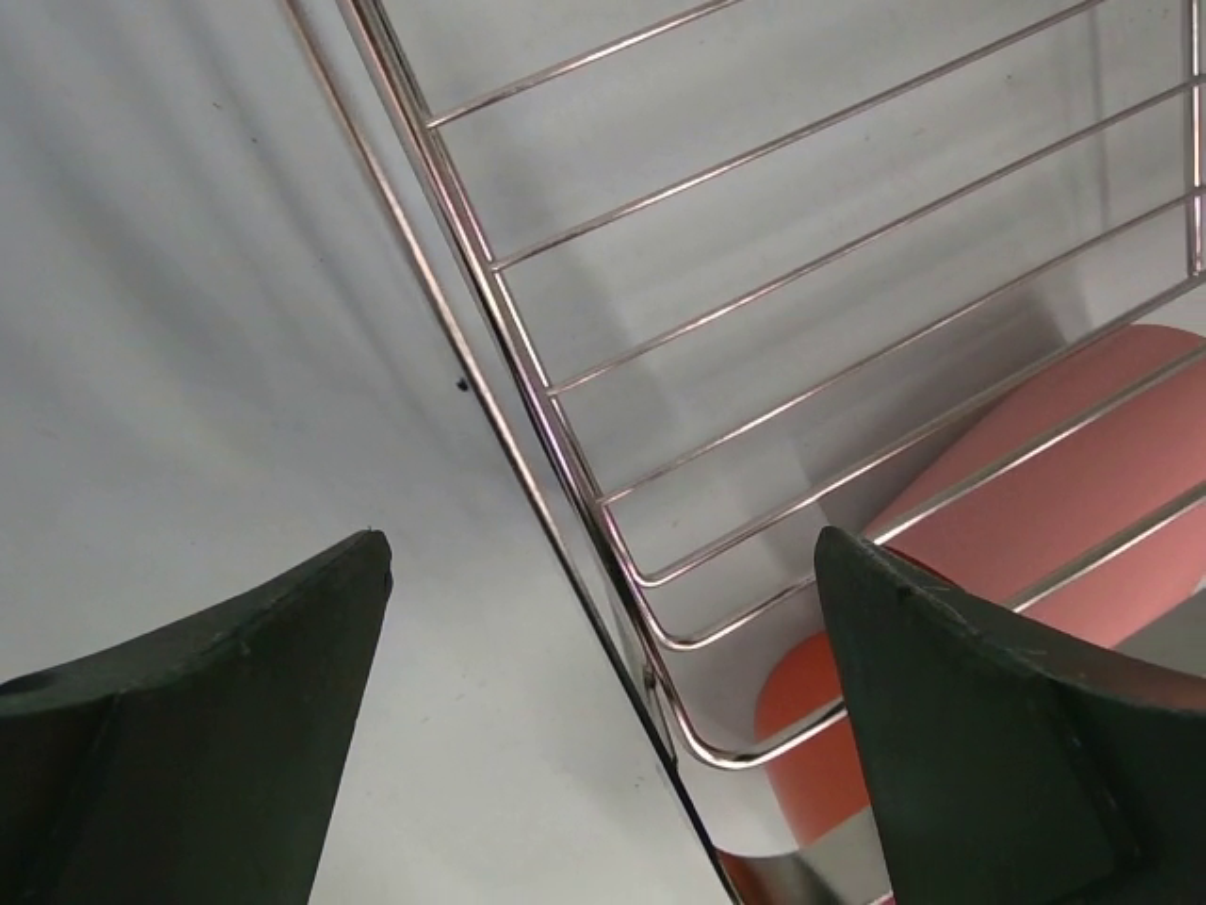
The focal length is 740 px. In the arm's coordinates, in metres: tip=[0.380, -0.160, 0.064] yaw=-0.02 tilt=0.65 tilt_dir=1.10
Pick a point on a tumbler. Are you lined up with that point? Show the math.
Tumbler: at (1056, 472)
Spot straight below the gripper: (540, 466)
Offset right in the image ≈ 0.128 m
Offset up in the image ≈ -0.002 m
Image right, in the arm's axes = (cos(yaw), sin(yaw)) = (cos(-0.02), sin(-0.02)) = (1.000, -0.020)
Image up, in the arm's axes = (-sin(yaw), cos(yaw)) = (0.020, 1.000)
Move = offset right × image right + offset up × image up = 0.128 × (1.000, -0.020) + (-0.002) × (0.020, 1.000) = (0.128, -0.005) m
Goal = tip + move = (0.380, -0.160) + (0.128, -0.005) = (0.508, -0.165) m
Length of the move = √(0.128² + (-0.005)²) = 0.128 m
Lined up (within 0.02 m)? 0.128 ≥ 0.02, so no
